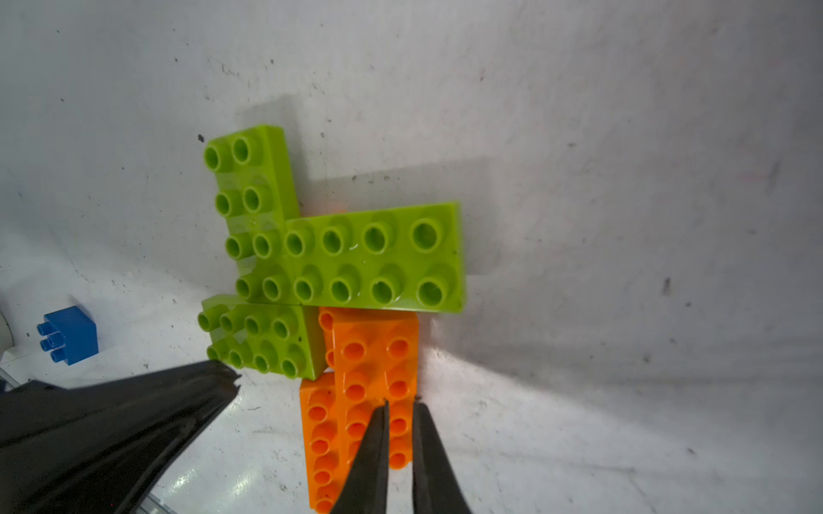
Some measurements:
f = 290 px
Input: need width of the lime-green lego brick at (x=267, y=338)
In centimetres, please.
Output: 3
Input: which is deeper the blue brick at (x=70, y=330) or the green brick at (x=247, y=157)
Output: blue brick
